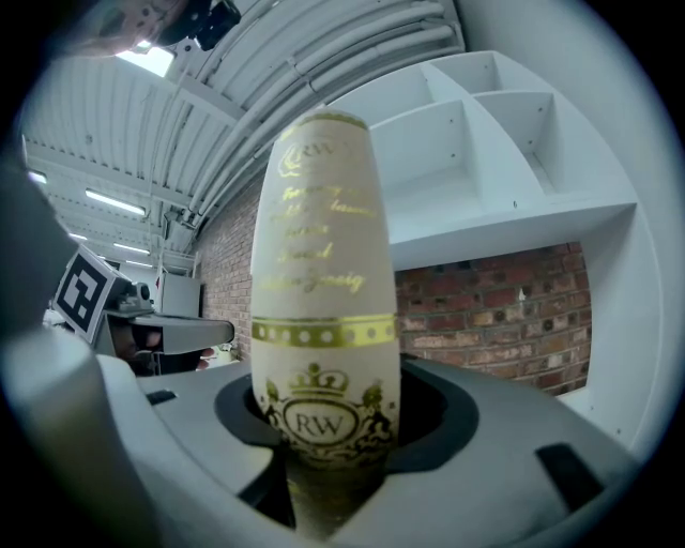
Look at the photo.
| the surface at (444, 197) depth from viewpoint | 17 inches |
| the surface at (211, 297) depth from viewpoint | 63 inches |
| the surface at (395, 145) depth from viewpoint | 15 inches |
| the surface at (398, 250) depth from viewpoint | 12 inches |
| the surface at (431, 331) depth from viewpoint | 18 inches |
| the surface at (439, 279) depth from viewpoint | 19 inches |
